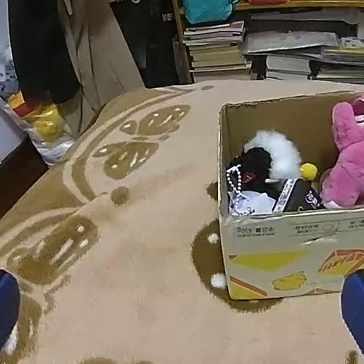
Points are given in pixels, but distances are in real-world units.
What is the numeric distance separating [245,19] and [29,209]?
0.975 metres

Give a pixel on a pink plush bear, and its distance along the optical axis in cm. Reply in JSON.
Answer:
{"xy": [361, 153], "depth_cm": 29.6}

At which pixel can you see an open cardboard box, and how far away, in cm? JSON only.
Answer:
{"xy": [350, 242], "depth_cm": 26.3}

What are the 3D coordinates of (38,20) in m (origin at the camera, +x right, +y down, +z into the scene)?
(-0.420, -0.467, 1.011)

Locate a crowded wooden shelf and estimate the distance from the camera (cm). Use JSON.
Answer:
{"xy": [339, 1], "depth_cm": 101.5}

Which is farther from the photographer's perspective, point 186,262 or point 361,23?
point 361,23

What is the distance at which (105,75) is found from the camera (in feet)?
4.051

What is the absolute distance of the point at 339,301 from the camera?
0.306 metres

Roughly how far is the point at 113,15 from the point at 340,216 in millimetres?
1133

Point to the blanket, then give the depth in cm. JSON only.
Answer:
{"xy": [122, 317], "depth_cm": 33.2}

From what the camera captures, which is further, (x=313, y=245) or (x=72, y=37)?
(x=72, y=37)

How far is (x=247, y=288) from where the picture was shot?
1.022 ft

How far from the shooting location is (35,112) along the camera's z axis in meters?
1.195

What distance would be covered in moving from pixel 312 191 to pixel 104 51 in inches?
40.68

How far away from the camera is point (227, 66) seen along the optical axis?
1.229 metres

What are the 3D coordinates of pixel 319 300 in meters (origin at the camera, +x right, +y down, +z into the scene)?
(0.118, 0.103, 0.311)

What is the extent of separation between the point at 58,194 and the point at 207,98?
11.36 inches

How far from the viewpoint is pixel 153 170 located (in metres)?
0.489

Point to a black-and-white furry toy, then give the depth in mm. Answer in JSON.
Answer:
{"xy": [268, 160], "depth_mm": 328}

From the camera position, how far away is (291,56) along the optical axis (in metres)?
1.186

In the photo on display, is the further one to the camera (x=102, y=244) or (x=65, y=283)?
(x=102, y=244)

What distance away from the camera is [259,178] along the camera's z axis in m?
0.331
